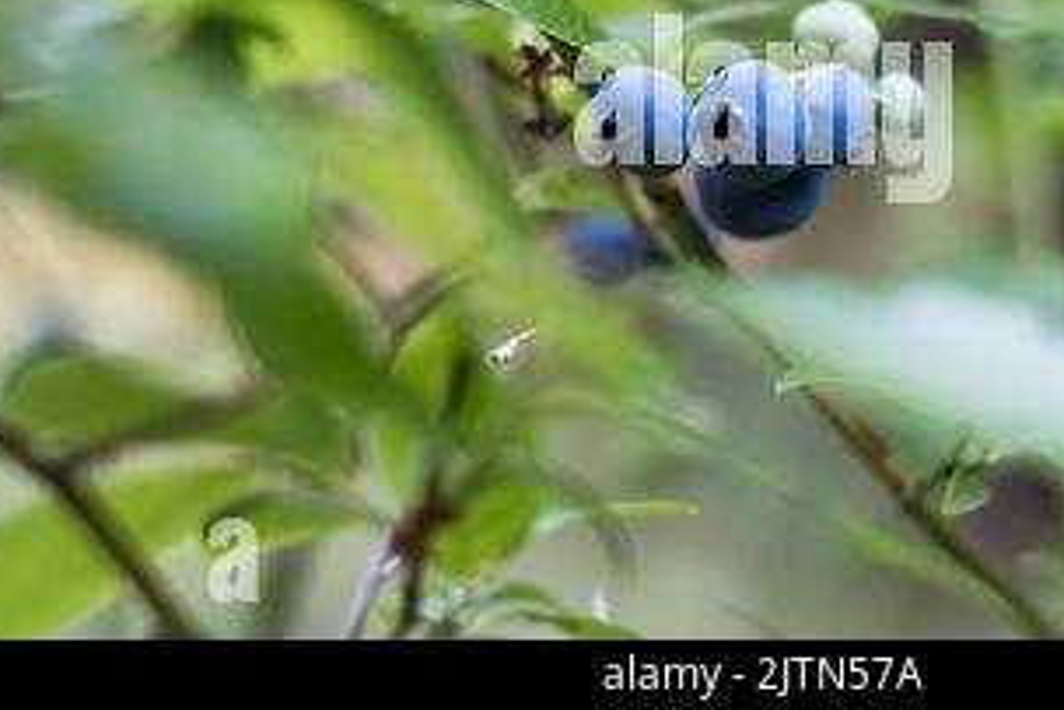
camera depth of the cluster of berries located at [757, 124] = 23.6 centimetres
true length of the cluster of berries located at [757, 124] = 2.6 centimetres
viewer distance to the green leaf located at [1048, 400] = 18.0 centimetres
